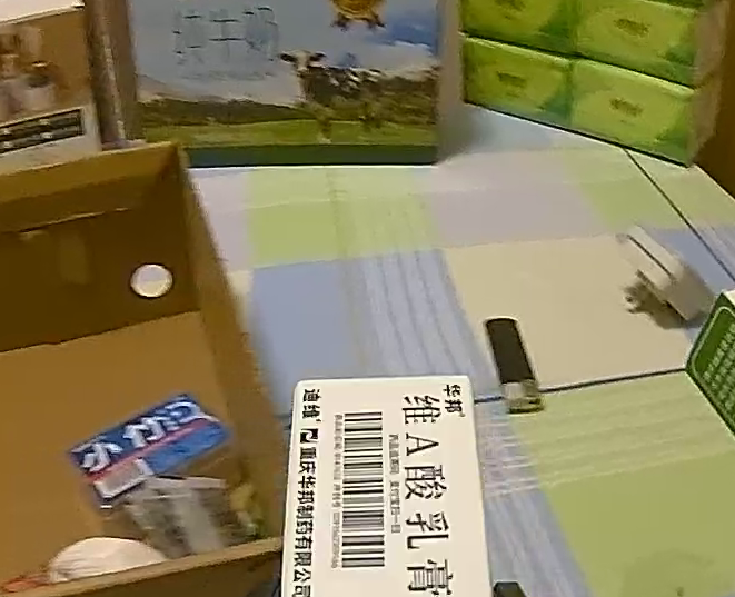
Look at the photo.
The distance from the camera to the point at (548, 580) is 38.1 cm.
By my estimate, the point at (718, 577) is 37.7 cm from the camera.
Between the point at (563, 264) and the point at (81, 483), the one lying at greater depth is the point at (563, 264).
Measured point to point, the point at (718, 577) and the point at (489, 210) are 39.4 cm apart.
From where the picture was taken, the point at (684, 534) is about 40.3 cm away.
Looking through the camera, the point at (489, 210) is about 69.8 cm away.
